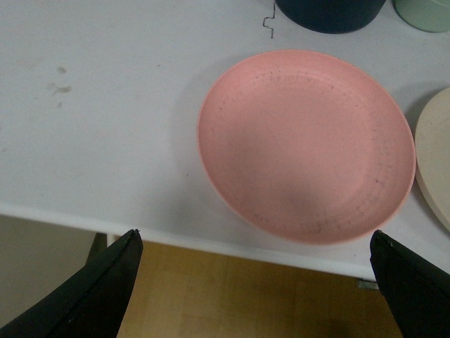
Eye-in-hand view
<question>The pink plate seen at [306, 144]: still ahead of the fingertips after they advance 30 centimeters in the direction they face? Write 1 for yes and 0 for no.</question>
<answer>0</answer>
<question>For alignment with the pink plate, what lateral step should the arm take? Reply in plain English.</question>
<answer>The side-to-side move that centers the gripper on the pink plate is 8.2 centimeters right.</answer>
